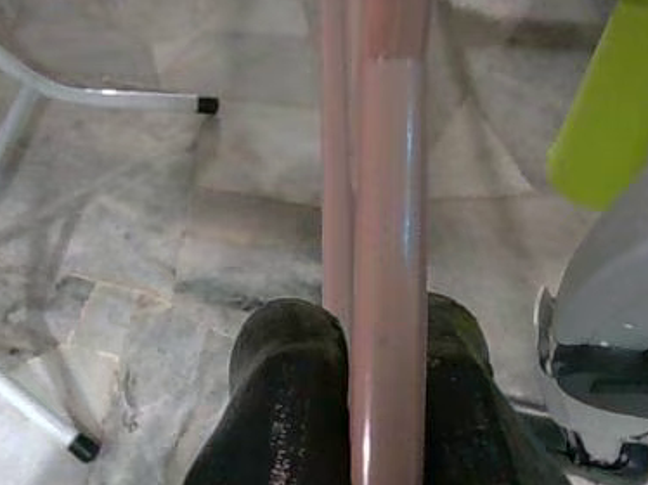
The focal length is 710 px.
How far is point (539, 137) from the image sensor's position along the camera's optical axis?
0.956 meters

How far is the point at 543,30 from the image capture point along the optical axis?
1034 mm

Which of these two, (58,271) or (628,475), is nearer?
(628,475)

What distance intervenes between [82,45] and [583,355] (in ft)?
3.029

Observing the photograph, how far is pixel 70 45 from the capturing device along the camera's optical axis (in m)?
1.098

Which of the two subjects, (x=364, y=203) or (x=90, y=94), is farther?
(x=90, y=94)

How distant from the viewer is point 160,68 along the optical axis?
105.7 cm

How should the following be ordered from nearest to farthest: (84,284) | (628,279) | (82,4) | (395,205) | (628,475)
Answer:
(395,205) → (628,279) → (628,475) → (84,284) → (82,4)

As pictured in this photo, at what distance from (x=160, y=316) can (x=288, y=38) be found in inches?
18.03

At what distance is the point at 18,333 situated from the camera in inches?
34.66

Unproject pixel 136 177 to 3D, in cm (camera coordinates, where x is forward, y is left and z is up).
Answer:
(97.0, 25.7, 8.8)

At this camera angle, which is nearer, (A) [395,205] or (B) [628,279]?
(A) [395,205]

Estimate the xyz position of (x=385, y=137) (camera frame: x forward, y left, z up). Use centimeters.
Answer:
(6.4, -0.5, 0.9)

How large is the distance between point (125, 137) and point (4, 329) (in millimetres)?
312

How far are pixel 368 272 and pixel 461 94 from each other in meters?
0.974

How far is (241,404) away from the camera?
0.067 m

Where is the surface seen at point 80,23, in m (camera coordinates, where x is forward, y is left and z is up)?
(1.118, 0.380, 0.341)

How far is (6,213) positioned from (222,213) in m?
0.307

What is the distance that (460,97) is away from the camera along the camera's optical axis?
99.5cm

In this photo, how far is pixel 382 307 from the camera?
0.204ft

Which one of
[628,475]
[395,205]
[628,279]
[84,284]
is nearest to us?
[395,205]

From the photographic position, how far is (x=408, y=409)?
0.198ft

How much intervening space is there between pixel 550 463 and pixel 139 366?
2.715 feet
